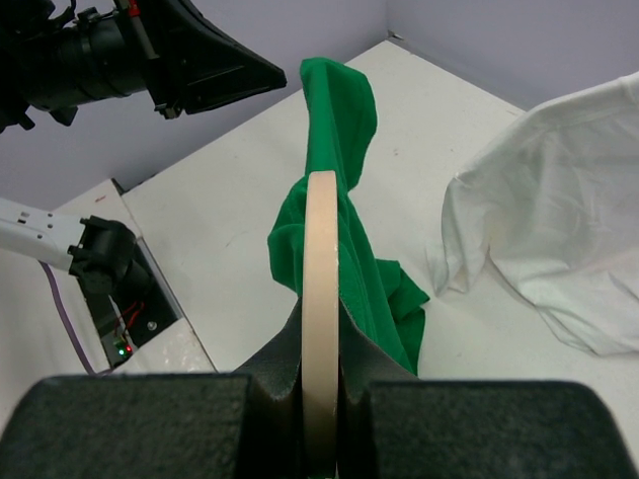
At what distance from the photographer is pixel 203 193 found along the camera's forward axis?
76.1cm

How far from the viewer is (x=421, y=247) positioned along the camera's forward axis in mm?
609

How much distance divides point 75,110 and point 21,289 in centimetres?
50.8

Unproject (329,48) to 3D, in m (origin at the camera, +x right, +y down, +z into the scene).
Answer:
(0.024, -0.445, 0.929)

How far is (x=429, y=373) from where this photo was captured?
19.75 inches

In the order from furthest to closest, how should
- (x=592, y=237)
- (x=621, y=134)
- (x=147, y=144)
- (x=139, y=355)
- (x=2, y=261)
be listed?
1. (x=147, y=144)
2. (x=2, y=261)
3. (x=139, y=355)
4. (x=592, y=237)
5. (x=621, y=134)

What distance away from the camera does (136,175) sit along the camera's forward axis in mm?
847

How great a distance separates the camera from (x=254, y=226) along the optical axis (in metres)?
0.693

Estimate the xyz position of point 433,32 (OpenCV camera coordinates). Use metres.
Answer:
(0.250, -0.452, 0.867)

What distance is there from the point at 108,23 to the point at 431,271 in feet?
1.551

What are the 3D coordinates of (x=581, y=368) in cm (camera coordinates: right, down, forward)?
(32.0, 15.7, 47.2)

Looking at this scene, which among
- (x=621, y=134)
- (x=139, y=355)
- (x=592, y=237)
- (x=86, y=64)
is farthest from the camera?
(x=139, y=355)

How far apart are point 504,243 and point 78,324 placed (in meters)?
0.654

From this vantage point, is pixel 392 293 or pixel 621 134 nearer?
pixel 621 134

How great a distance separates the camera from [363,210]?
67.2 centimetres

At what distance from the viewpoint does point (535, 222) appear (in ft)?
1.469

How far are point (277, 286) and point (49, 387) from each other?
58.5 cm

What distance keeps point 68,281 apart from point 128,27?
1.847 ft

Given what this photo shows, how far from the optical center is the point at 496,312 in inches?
20.87

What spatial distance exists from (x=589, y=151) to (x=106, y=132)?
2.536 ft

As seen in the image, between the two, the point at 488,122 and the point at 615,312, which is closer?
the point at 615,312

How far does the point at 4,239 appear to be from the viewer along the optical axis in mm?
478
